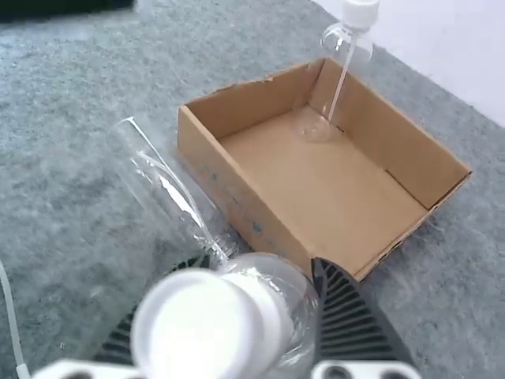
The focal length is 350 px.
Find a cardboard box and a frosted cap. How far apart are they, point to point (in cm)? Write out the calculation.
Cardboard box: at (342, 199), depth ≈ 30.0 cm
Frosted cap: at (360, 13), depth ≈ 27.5 cm
Gap across the image ≈ 14.4 cm
Depth gap = 30.0 − 27.5 = 2.5 cm
Total distance = √(gap across the image² + depth gap²) = √(14.4² + 2.5²) = 14.6 cm
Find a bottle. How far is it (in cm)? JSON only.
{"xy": [241, 320], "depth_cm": 7.1}
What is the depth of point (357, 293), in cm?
10.5
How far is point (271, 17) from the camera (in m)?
0.469
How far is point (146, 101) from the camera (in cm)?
30.5
